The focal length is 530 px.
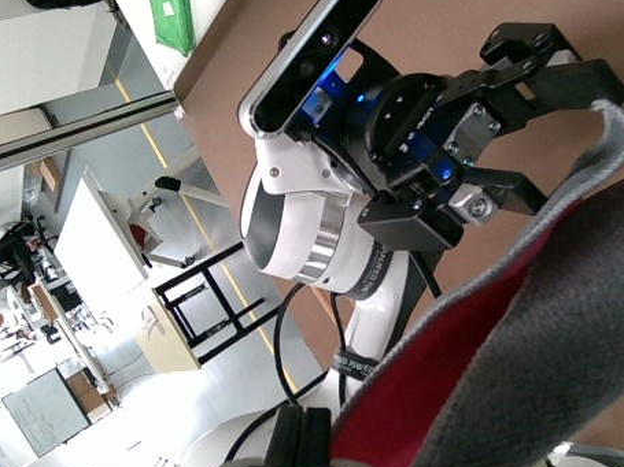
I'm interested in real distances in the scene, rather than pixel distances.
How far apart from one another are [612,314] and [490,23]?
56.3cm

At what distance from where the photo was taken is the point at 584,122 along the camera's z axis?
0.587 metres

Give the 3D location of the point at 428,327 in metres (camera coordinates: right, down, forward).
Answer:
(0.040, 0.033, 0.180)

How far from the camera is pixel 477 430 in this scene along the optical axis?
14.6cm

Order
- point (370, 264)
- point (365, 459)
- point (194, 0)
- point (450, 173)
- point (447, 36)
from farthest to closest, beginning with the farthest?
point (194, 0) > point (447, 36) > point (370, 264) > point (450, 173) > point (365, 459)

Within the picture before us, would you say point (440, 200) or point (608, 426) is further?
point (608, 426)

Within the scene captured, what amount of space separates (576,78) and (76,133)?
1.131m

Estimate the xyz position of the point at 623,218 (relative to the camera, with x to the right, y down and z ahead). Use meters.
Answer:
(0.102, -0.005, 0.167)

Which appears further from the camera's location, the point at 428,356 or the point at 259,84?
the point at 259,84

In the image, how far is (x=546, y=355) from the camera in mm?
150

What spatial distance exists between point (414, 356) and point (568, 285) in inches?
2.18

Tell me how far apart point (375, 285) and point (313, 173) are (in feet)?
0.448

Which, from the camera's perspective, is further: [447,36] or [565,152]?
[447,36]

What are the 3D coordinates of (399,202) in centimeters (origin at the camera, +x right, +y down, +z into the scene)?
(5.7, -2.0, 34.1)

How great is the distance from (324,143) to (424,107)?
7.8cm

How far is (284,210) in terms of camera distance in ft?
1.450

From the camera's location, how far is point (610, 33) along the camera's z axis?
52.8cm

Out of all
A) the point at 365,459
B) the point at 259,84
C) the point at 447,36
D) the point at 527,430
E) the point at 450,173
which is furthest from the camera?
the point at 447,36

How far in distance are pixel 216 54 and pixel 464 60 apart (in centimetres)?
60.4

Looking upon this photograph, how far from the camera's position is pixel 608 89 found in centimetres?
26.1

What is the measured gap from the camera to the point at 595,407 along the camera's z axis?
15.0 cm

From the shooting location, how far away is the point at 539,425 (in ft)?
0.477

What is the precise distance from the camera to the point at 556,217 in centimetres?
18.1
